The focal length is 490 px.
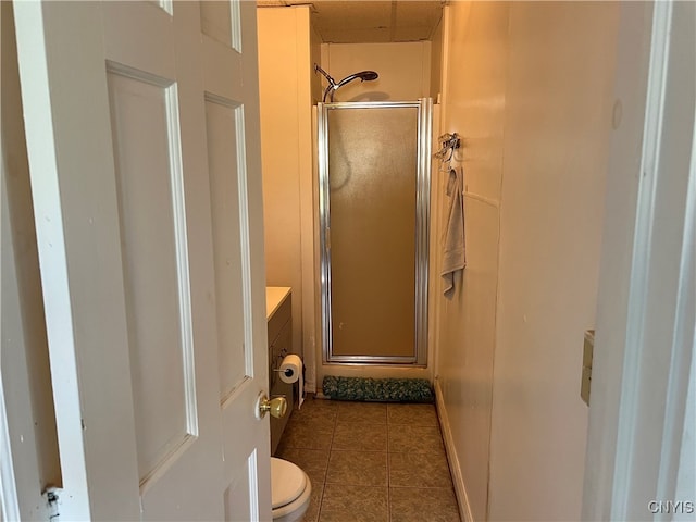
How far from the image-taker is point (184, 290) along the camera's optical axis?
0.78 m

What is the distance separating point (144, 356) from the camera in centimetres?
69

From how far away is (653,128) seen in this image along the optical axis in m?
0.47

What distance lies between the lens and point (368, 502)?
221 cm

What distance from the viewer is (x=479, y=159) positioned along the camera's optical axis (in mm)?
1821

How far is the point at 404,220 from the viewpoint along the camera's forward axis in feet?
10.6

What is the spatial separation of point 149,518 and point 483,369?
1.28 m

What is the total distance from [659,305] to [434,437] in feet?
8.18

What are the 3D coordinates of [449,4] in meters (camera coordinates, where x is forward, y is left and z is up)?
(2.62, -0.55, 1.38)

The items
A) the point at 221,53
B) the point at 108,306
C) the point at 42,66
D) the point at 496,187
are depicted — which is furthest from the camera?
the point at 496,187

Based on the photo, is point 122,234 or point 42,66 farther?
point 122,234

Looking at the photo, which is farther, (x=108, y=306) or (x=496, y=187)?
(x=496, y=187)

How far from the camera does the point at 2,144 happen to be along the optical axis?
505mm

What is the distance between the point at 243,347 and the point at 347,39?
2.87 meters

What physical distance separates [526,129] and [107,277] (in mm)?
1018

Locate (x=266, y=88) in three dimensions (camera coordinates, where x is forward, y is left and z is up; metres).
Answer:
(3.02, 0.50, 1.07)

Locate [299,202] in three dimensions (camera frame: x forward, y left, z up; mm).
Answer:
(3127, 310, 373)

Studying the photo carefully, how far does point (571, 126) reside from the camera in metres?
0.90

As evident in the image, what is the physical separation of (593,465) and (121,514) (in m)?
0.60

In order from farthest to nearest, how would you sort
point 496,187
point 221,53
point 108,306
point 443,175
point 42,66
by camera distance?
point 443,175
point 496,187
point 221,53
point 108,306
point 42,66

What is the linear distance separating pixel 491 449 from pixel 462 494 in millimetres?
654

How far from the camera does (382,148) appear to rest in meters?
3.15

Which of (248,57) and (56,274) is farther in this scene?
(248,57)
